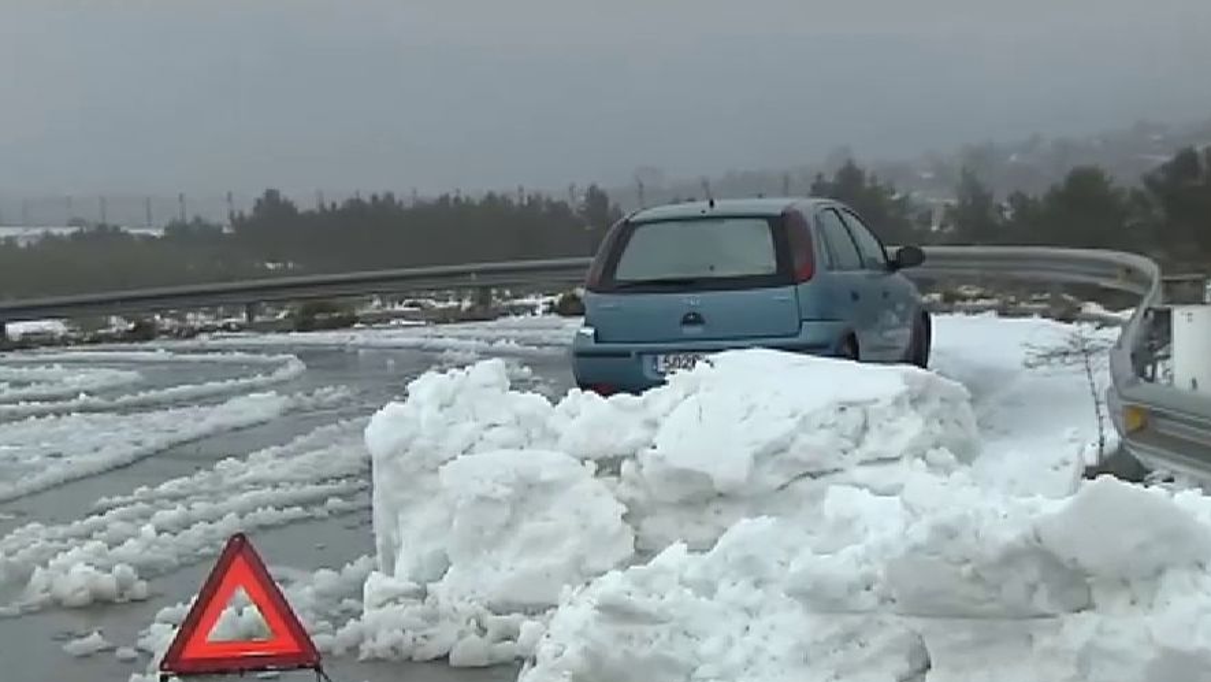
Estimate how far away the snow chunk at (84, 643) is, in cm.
797.3
